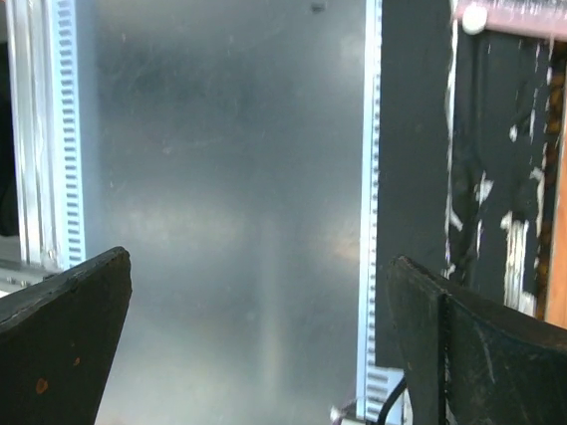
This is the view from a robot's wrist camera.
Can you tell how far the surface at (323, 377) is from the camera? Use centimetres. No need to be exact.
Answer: Close to 39 cm.
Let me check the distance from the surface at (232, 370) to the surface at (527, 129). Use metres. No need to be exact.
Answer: 0.34 m or so.
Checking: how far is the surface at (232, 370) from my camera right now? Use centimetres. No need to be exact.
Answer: Somewhere near 43 cm.
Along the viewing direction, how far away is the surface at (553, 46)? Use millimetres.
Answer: Its depth is about 287 mm.
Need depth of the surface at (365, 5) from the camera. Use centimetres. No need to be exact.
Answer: Approximately 33 cm.
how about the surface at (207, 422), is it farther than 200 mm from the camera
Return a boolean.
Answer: True
